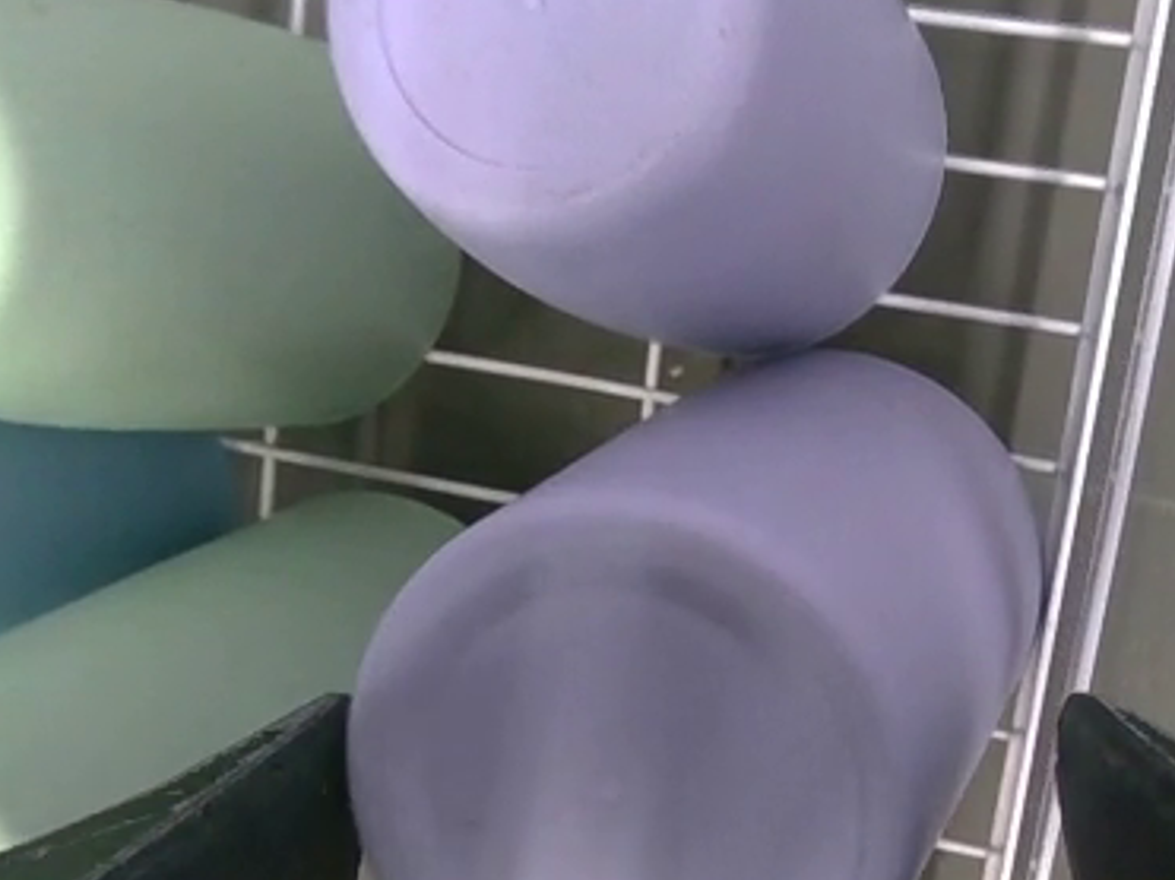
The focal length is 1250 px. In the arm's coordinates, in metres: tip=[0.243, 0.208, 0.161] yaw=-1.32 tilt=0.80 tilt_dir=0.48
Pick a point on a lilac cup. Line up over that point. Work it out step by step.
Lilac cup: at (676, 713)
Where the gripper would land: (713, 719)
Error right in the picture: about 0.004 m
Error up in the picture: about 0.008 m
Picture right, in the arm's axes = (cos(yaw), sin(yaw)) = (cos(-1.32), sin(-1.32)) = (0.248, -0.969)
Picture up, in the arm's axes = (-sin(yaw), cos(yaw)) = (0.969, 0.248)
Move = error right * picture right + error up * picture up = 0.004 * (0.248, -0.969) + 0.008 * (0.969, 0.248) = (0.009, -0.002) m
Goal = tip + move = (0.243, 0.208) + (0.009, -0.002) = (0.252, 0.206) m
Distance to move = sqrt(0.009^2 + (-0.002)^2) = 0.009 m
Lined up already (within 0.02 m)? 0.009 < 0.02, so yes
